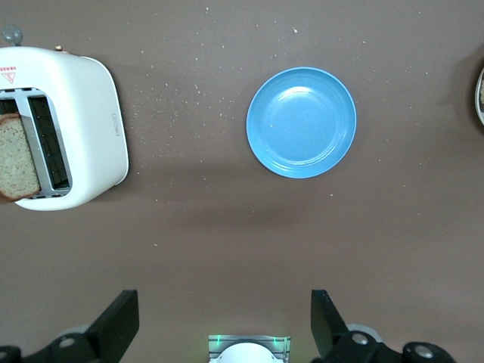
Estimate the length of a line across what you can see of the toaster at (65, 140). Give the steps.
True size ≈ 21.1 cm
Edges: (50, 50), (76, 206)
Size in pixels = √((76 - 50)² + (206 - 50)²) = 158 px
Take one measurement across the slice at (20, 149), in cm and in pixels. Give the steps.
True size ≈ 10.9 cm
Edges: (20, 118), (20, 199)
Size in pixels = 199 - 118 = 81 px
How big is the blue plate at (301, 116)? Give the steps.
True size ≈ 19.7 cm
Edges: (301, 67), (301, 178)
Size in pixels = 178 - 67 = 111 px
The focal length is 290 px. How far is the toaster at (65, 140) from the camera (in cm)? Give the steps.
Distance from the camera = focal length · true size / size in pixels = 290 · 21.1 / 158 = 38.7 cm
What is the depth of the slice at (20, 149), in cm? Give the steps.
Distance from the camera = focal length · true size / size in pixels = 290 · 10.9 / 81 = 39.0 cm
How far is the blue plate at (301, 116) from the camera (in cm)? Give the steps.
Distance from the camera = focal length · true size / size in pixels = 290 · 19.7 / 111 = 51.5 cm
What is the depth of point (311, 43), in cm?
51.0
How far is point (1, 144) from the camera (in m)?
0.355
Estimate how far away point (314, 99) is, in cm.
53.0
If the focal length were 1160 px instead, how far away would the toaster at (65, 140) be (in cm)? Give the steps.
Distance from the camera = focal length · true size / size in pixels = 1160 · 21.1 / 158 = 154.9 cm
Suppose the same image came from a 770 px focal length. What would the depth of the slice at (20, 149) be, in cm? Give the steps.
Distance from the camera = focal length · true size / size in pixels = 770 · 10.9 / 81 = 103.6 cm
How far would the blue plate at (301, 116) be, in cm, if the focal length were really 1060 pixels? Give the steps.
Distance from the camera = focal length · true size / size in pixels = 1060 · 19.7 / 111 = 188.1 cm
